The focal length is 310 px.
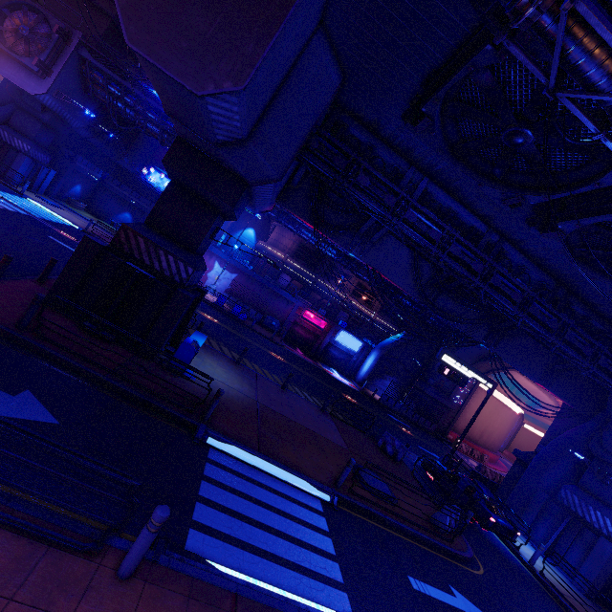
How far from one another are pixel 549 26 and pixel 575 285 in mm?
14976

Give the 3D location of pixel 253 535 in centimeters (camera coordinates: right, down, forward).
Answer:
(-114, 500, 668)

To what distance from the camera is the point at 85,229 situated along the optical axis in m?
26.5

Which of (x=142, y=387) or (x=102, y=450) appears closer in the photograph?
(x=102, y=450)

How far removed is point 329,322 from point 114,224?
2933 centimetres

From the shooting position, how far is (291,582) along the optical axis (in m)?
6.12

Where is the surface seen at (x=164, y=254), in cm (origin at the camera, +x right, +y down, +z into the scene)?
(-523, -190, 1134)

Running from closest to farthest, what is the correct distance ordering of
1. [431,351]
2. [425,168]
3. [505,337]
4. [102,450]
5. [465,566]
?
1. [102,450]
2. [465,566]
3. [425,168]
4. [505,337]
5. [431,351]

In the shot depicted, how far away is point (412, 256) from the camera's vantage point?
55.8 feet

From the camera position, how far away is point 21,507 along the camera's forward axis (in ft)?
14.5

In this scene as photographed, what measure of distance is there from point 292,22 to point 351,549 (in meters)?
13.6

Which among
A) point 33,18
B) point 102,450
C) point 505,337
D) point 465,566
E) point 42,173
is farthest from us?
point 42,173

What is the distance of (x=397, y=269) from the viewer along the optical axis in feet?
55.5

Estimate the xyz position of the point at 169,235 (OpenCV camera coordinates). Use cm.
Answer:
(-523, -270, 1175)

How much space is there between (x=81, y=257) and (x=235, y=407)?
743 cm

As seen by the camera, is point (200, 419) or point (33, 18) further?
point (33, 18)

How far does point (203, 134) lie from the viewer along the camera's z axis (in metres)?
9.36

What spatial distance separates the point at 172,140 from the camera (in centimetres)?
2820

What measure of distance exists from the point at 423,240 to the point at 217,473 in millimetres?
11277

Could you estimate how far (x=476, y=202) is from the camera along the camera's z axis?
13812mm

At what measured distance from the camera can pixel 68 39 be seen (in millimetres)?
23891

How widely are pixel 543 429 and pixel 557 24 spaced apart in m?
79.3
